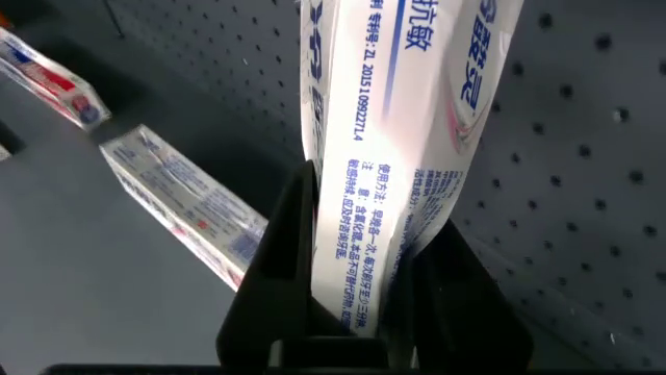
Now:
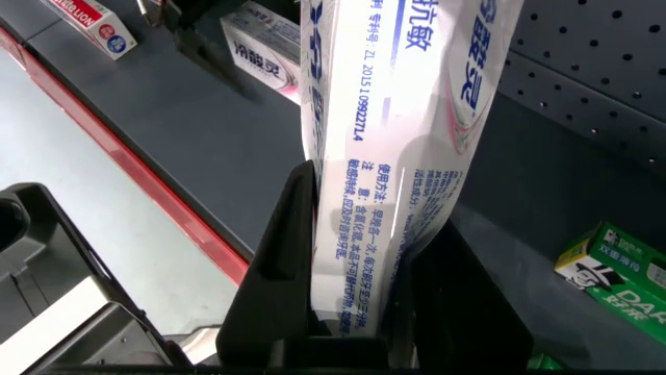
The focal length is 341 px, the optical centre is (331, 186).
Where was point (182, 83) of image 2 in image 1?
[57, 207]
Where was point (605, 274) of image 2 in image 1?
out of view
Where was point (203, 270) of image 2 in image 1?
out of view
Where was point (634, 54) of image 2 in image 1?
[554, 244]
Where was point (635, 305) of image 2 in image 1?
out of view
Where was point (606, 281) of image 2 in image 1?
out of view
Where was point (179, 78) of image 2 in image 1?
[55, 200]
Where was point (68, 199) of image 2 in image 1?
out of view
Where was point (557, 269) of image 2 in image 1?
out of view
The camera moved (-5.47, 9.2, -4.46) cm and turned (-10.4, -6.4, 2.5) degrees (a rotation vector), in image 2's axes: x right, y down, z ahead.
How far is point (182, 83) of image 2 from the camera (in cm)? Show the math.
Match in image 1: (57, 207)
Lens distortion: small
With the camera's turn undone = (57, 207) rotated by (10.4, 6.4, -2.5) degrees = (114, 156)
Shift in y = 156 - 83 = 73 px
Pixels from centre = 156 - 186 = -30 px
Depth = (focal length * move down - pixels from centre * move ahead) / shift = (341 * 9.2 - (-30) * (-4.46)) / 73 = (3137.2 - 133.8) / 73 = 3003.4 / 73 = 41.1 cm
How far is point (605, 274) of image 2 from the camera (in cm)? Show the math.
Match in image 1: out of view, so can't triangulate
Depth ~ 24.1 cm
